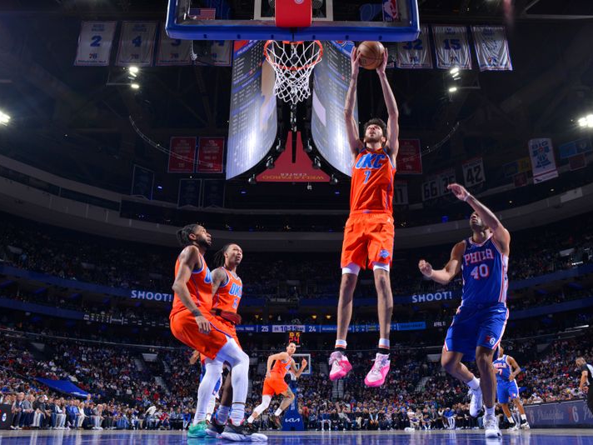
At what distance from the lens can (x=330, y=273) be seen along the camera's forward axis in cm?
4119

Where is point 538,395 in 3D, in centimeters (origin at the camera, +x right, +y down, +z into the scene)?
(1208, 862, 2487)

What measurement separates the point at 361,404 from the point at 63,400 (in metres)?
15.3

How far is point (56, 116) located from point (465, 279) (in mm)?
30373

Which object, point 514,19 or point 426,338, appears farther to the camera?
point 426,338

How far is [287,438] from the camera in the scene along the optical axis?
784 centimetres

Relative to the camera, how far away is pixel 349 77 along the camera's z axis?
1684 centimetres

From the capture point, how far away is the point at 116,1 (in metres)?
19.7

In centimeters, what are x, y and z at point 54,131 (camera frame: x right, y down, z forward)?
(-1587, -598, 3310)

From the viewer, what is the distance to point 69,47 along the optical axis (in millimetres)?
27083

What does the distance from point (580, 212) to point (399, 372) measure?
17.0 meters

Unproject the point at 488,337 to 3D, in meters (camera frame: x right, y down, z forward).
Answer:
(2.21, 1.33, 5.74)

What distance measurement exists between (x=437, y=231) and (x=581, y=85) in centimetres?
1491

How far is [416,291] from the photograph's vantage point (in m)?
37.6

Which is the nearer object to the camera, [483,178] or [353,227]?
[353,227]

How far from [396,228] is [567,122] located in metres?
14.3

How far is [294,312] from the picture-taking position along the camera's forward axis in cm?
4004

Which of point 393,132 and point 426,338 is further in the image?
point 426,338

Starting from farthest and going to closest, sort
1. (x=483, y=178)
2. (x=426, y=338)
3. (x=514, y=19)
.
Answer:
(x=426, y=338), (x=483, y=178), (x=514, y=19)

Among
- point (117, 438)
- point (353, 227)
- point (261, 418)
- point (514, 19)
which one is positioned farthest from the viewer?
point (261, 418)

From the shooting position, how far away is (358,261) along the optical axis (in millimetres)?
5395

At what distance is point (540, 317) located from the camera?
36293mm

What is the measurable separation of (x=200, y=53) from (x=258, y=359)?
2539cm
